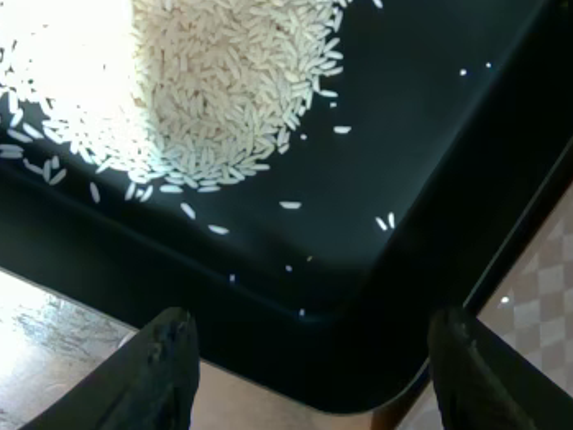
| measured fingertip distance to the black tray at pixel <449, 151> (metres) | 0.12 |
